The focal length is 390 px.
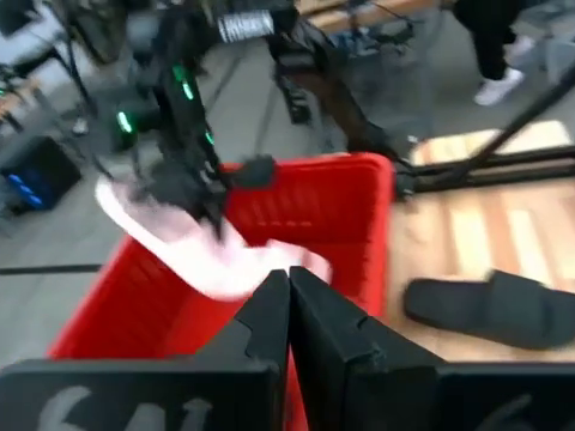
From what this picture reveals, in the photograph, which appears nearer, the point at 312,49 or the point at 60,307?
the point at 312,49

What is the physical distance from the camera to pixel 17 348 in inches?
77.20

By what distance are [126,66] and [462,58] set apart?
115.45 inches

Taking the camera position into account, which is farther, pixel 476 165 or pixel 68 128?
pixel 68 128

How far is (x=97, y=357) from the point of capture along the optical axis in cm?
57.1

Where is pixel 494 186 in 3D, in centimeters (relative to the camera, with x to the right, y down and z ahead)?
(41.1, -5.9, 80.8)

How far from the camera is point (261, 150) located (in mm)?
2709

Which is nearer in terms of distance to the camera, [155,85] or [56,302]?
[155,85]

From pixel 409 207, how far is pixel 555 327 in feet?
1.135

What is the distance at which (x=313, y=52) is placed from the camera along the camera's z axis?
56.1cm

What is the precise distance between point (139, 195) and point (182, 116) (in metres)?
0.115

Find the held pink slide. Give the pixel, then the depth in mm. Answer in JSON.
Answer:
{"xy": [193, 246], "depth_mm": 521}

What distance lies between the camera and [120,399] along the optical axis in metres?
0.034

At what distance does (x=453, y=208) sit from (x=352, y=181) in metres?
0.247

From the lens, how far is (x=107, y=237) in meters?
2.519

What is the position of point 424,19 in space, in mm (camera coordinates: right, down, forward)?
(628, -905, 1845)

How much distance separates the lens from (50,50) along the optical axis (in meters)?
3.577

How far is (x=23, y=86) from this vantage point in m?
3.221
